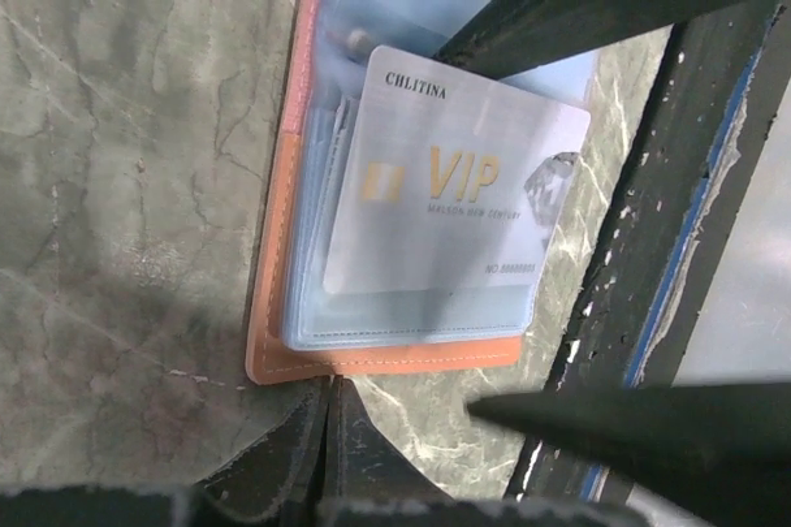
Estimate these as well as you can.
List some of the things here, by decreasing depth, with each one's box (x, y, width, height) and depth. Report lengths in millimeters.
1. white VIP card: [324, 46, 265, 248], 141 mm
2. orange card holder: [246, 0, 276, 385], 139 mm

